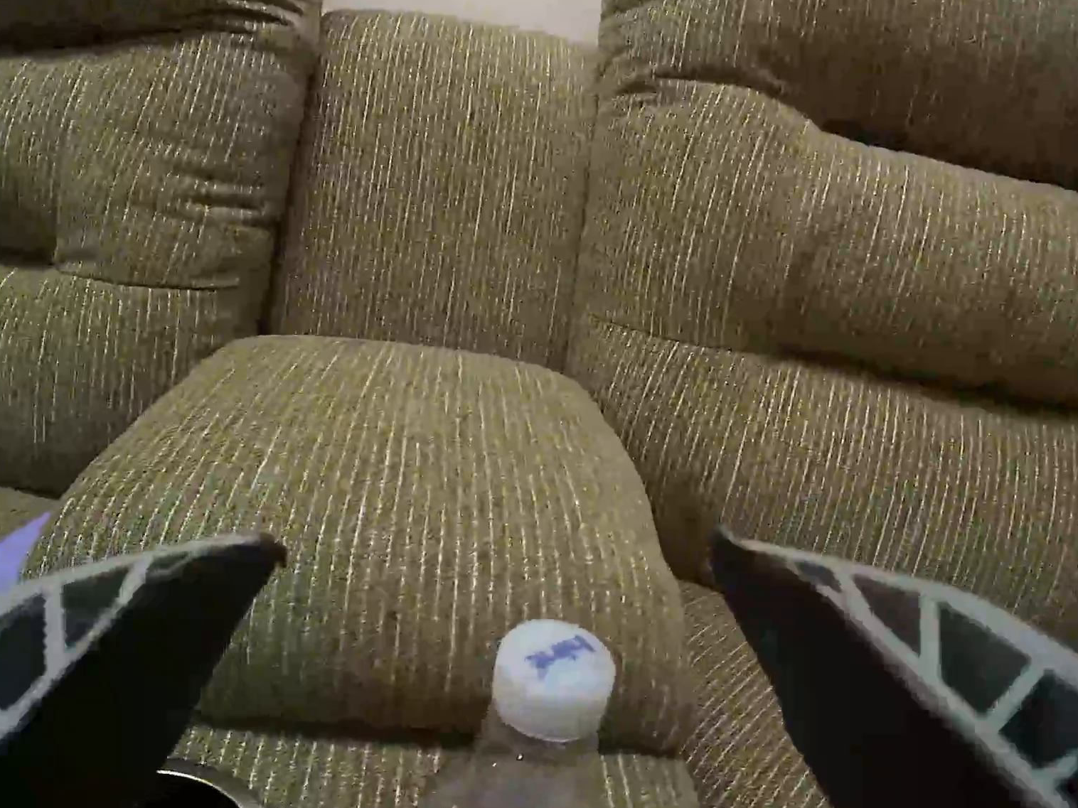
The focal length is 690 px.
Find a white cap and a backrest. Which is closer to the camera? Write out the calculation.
White cap: pixel (550, 679), depth ≈ 18.5 cm
Backrest: pixel (19, 116), depth ≈ 53.9 cm
Comparison: 18.5 < 53.9
Closer to the camera: white cap
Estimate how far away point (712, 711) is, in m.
0.415
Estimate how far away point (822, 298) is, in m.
0.556
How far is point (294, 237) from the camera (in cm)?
66.2
